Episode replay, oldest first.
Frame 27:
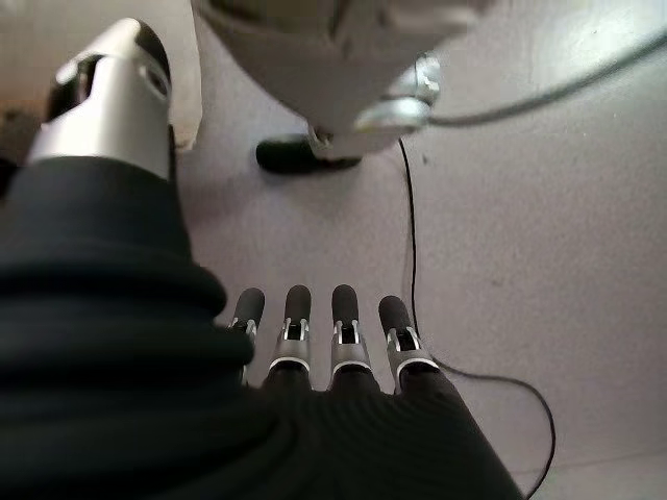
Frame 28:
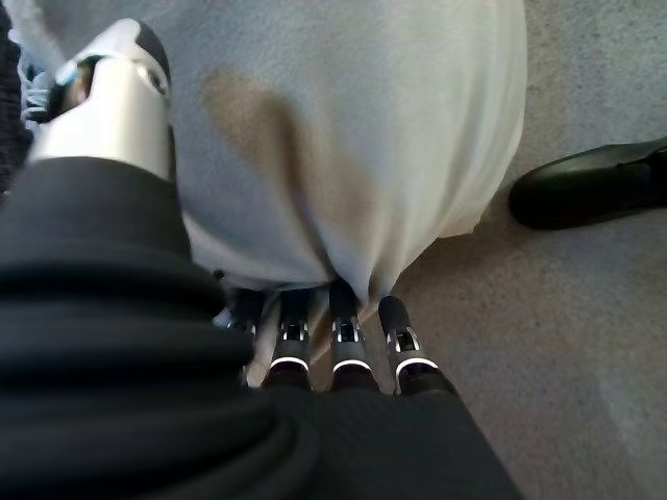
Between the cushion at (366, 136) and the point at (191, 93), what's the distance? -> 0.062 metres
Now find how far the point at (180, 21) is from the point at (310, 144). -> 0.055 metres
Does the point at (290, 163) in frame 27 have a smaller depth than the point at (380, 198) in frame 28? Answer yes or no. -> No
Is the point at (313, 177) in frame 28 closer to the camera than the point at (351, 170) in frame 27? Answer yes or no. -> Yes
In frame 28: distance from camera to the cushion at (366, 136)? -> 0.122 metres
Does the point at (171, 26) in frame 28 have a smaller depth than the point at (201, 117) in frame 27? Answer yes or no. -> Yes
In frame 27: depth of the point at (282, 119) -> 0.515 metres
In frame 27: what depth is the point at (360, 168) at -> 0.540 metres
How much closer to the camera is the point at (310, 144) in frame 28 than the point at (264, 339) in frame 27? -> 0.428 metres
